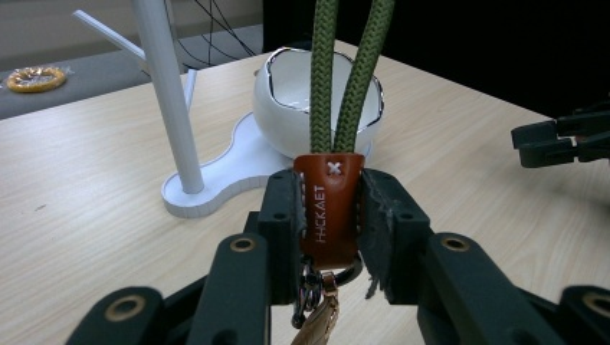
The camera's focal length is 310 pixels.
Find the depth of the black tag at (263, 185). I can't spot any black tag.
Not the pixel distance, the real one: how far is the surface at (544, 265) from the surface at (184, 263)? Roughly 307 mm in a straight line.
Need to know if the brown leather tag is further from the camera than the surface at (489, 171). no
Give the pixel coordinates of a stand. (169, 92)
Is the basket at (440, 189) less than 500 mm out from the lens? I can't find the basket in this picture.
